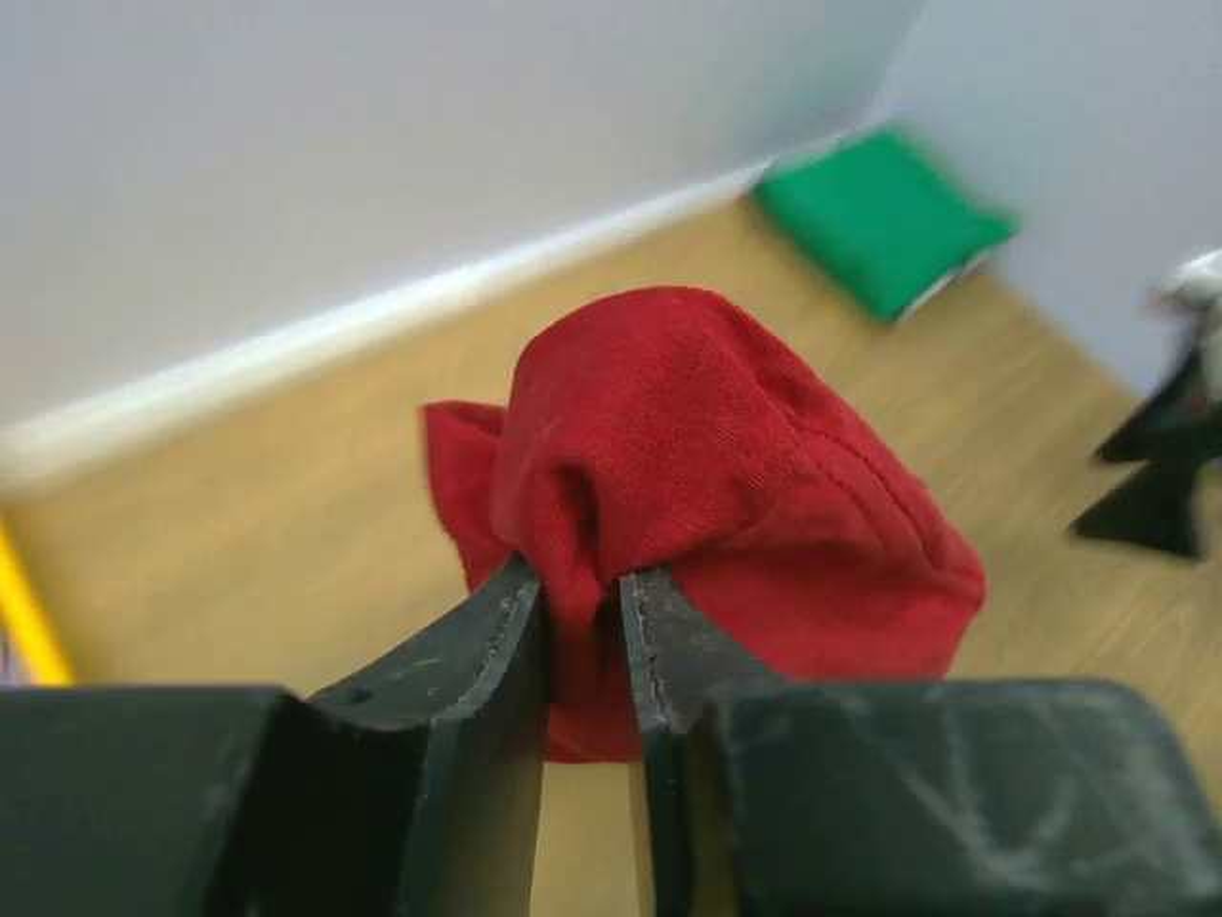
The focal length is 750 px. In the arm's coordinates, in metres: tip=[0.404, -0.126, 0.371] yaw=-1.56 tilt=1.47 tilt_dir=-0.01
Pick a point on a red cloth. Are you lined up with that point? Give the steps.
Red cloth: pixel (663, 434)
Where the gripper would land if lowered vertically: (587, 550)
Gap right in the picture ≈ 0.008 m
Gap up in the picture ≈ 0.007 m
Picture right, in the arm's axes = (cos(yaw), sin(yaw)) = (cos(-1.56), sin(-1.56)) = (0.011, -1.000)
Picture up, in the arm's axes = (-sin(yaw), cos(yaw)) = (1.000, 0.011)
Move = gap right × picture right + gap up × picture up = 0.008 × (0.011, -1.000) + 0.007 × (1.000, 0.011) = (0.007, -0.008) m
Target = tip + move = (0.404, -0.126) + (0.007, -0.008) = (0.411, -0.134) m
Length of the move = √(0.007² + (-0.008)²) = 0.011 m
Lined up (within 0.02 m)? 0.011 < 0.02, so yes
